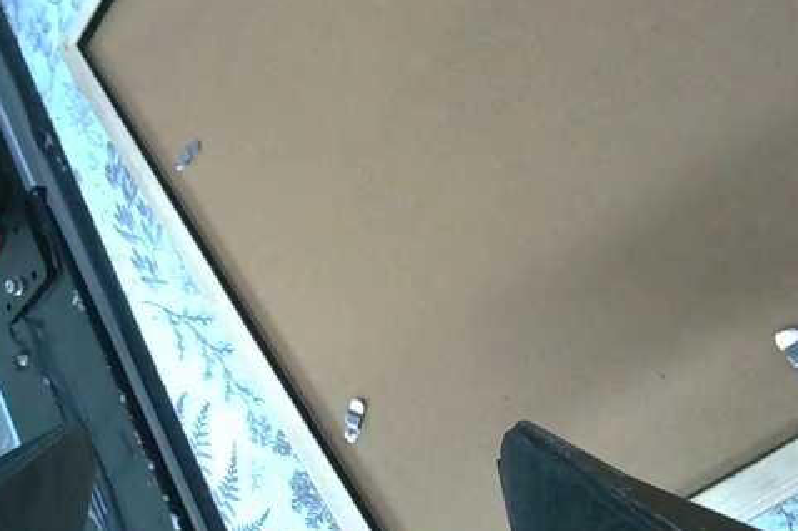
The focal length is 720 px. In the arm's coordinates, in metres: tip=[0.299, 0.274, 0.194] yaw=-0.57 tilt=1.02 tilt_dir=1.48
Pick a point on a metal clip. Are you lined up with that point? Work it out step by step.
Metal clip: pixel (793, 345)
Spot straight below the gripper: (569, 384)
Offset right in the picture ≈ 0.077 m
Offset up in the picture ≈ 0.016 m
Picture right, in the arm's axes = (cos(yaw), sin(yaw)) = (cos(-0.57), sin(-0.57)) = (0.842, -0.540)
Picture up, in the arm's axes = (-sin(yaw), cos(yaw)) = (0.540, 0.842)
Move = offset right * picture right + offset up * picture up = 0.077 * (0.842, -0.540) + 0.016 * (0.540, 0.842) = (0.073, -0.028) m
Goal = tip + move = (0.299, 0.274) + (0.073, -0.028) = (0.372, 0.246) m
Length of the move = sqrt(0.073^2 + (-0.028)^2) = 0.078 m
Lined up (within 0.02 m)? 0.078 >= 0.02, so no
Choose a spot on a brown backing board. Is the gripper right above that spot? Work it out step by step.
Brown backing board: pixel (598, 158)
Spot straight below the gripper: (569, 384)
Offset right in the picture ≈ 0.011 m
Offset up in the picture ≈ 0.092 m
Picture right, in the arm's axes = (cos(yaw), sin(yaw)) = (cos(-0.57), sin(-0.57)) = (0.842, -0.540)
Picture up, in the arm's axes = (-sin(yaw), cos(yaw)) = (0.540, 0.842)
Move = offset right * picture right + offset up * picture up = 0.011 * (0.842, -0.540) + 0.092 * (0.540, 0.842) = (0.059, 0.072) m
Goal = tip + move = (0.299, 0.274) + (0.059, 0.072) = (0.358, 0.346) m
Length of the move = sqrt(0.059^2 + 0.072^2) = 0.093 m
Lined up (within 0.02 m)? 0.093 >= 0.02, so no
